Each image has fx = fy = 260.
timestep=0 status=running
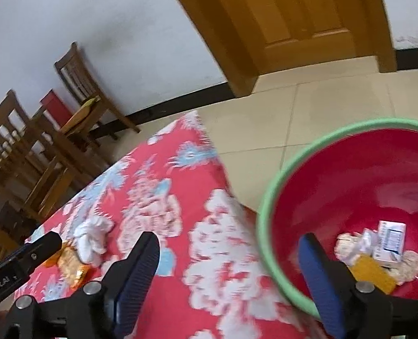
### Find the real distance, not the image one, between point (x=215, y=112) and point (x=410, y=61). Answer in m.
1.21 metres

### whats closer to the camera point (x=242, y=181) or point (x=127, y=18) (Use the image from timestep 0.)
point (x=242, y=181)

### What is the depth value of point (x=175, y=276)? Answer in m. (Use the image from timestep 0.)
0.26 metres

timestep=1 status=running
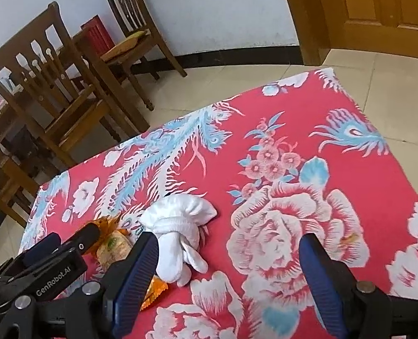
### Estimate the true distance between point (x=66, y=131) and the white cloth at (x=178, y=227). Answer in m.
1.09 metres

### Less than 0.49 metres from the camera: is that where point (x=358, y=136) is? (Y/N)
Y

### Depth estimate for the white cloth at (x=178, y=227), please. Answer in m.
0.20 metres

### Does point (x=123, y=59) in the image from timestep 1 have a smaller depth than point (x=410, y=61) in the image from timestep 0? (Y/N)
N

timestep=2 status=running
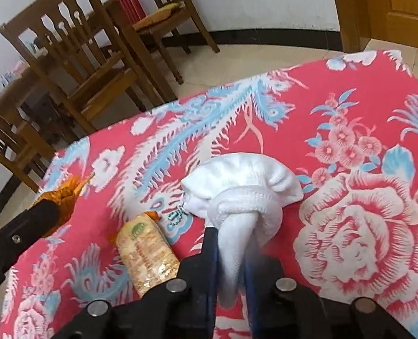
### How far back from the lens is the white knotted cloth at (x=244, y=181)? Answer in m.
0.13 metres

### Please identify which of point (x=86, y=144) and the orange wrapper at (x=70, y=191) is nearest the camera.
the orange wrapper at (x=70, y=191)

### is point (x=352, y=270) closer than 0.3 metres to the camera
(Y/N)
Y

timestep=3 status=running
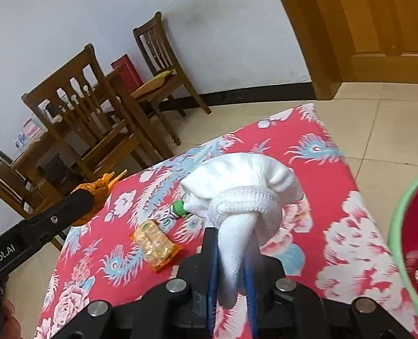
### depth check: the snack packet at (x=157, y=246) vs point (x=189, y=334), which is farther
the snack packet at (x=157, y=246)

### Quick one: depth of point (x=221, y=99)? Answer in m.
2.03 metres

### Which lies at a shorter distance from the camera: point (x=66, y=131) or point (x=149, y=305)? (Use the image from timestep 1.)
point (x=149, y=305)

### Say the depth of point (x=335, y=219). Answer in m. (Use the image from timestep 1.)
0.19 metres

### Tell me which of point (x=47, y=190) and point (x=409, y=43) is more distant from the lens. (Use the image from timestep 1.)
point (x=409, y=43)

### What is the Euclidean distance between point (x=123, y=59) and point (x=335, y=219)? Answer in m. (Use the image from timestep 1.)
1.59 metres

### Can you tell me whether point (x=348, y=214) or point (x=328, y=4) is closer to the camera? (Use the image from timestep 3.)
point (x=348, y=214)

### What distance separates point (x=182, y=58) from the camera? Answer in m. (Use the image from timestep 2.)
1.94 metres

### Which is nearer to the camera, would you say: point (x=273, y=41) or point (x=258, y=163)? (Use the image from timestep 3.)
point (x=258, y=163)

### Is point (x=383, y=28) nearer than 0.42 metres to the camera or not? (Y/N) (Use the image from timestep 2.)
N

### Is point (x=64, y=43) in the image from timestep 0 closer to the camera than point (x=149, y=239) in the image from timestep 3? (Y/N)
N

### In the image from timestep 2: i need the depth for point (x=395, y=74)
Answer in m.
0.21 metres

